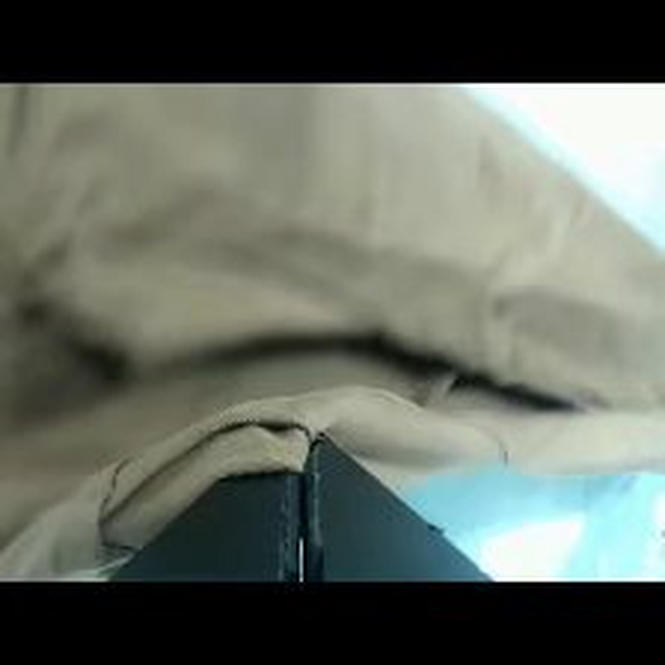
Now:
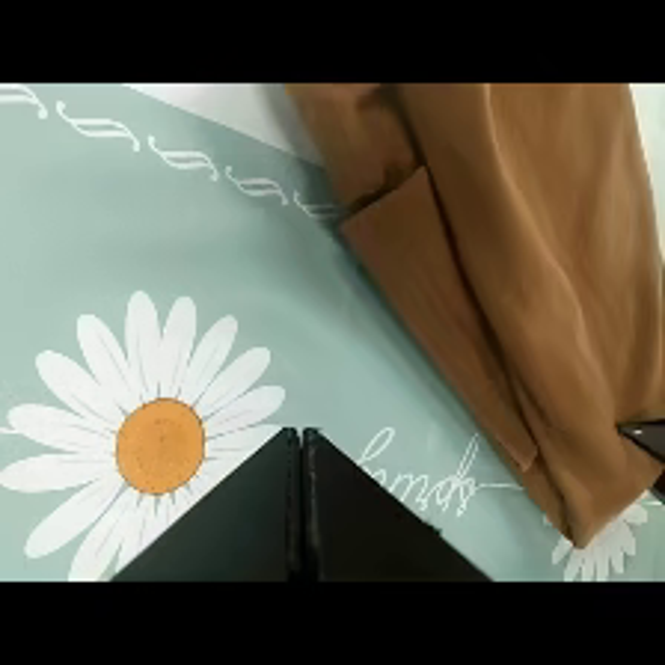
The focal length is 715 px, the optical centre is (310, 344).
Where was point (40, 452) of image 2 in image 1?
out of view
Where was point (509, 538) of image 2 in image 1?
out of view
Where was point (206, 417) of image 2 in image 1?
out of view
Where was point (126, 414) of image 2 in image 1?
out of view
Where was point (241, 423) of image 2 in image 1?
out of view
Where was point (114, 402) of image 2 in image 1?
out of view
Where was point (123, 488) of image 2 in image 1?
out of view
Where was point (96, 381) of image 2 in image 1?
out of view
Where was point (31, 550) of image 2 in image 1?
out of view
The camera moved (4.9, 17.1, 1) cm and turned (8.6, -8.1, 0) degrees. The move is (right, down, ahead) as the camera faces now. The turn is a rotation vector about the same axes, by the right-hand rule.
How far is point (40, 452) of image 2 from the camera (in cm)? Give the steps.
Match in image 1: out of view, so can't triangulate
Depth ~ 25.2 cm
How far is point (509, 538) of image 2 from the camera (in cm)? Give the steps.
Match in image 1: out of view, so can't triangulate
Depth ~ 40.4 cm
